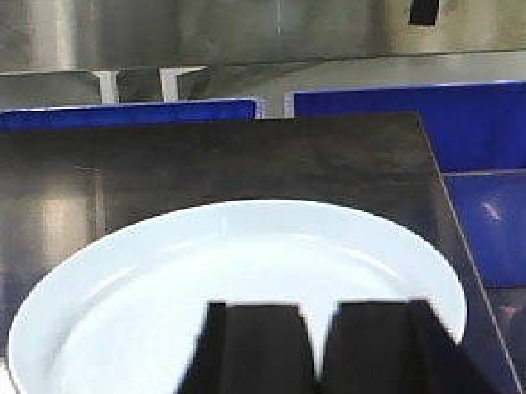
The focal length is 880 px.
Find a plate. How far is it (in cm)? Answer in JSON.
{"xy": [106, 330], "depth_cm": 39.0}
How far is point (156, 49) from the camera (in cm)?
59.8
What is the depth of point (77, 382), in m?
0.357
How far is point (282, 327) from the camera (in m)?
0.107
